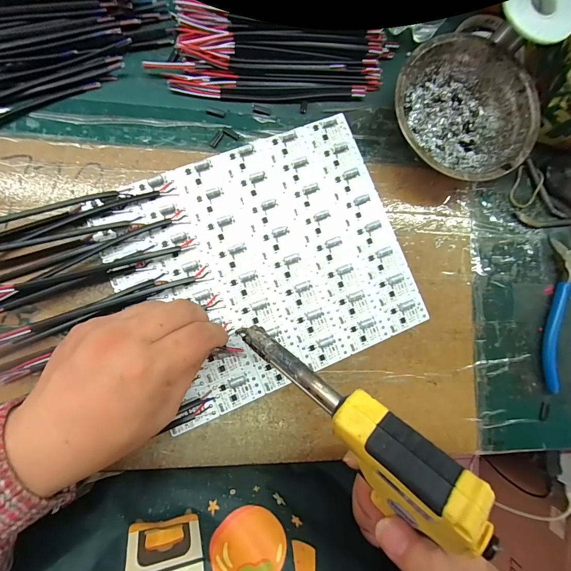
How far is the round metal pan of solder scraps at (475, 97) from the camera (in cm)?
28.3
